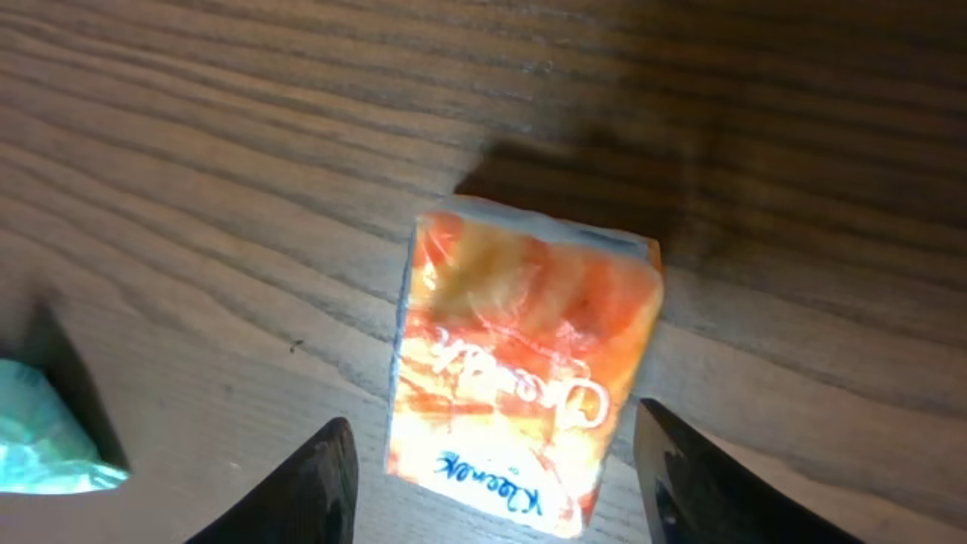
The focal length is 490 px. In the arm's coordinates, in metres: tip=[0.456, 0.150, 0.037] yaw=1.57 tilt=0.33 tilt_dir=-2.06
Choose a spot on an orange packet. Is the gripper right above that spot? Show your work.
Orange packet: pixel (532, 296)
Going straight down, the gripper lands at: (494, 417)
Offset right in the image ≈ 0.007 m
Offset up in the image ≈ 0.027 m
Image right, in the arm's axes = (cos(yaw), sin(yaw)) = (cos(1.57), sin(1.57)) = (0.001, 1.000)
Image up, in the arm's axes = (-sin(yaw), cos(yaw)) = (-1.000, 0.001)
Move = offset right * image right + offset up * image up = 0.007 * (0.001, 1.000) + 0.027 * (-1.000, 0.001) = (-0.027, 0.007) m
New position = tip + move = (0.456, 0.150) + (-0.027, 0.007) = (0.429, 0.157) m
Distance to move = sqrt((-0.027)^2 + 0.007^2) = 0.028 m
Lined up (within 0.02 m)? 0.028 >= 0.02, so no
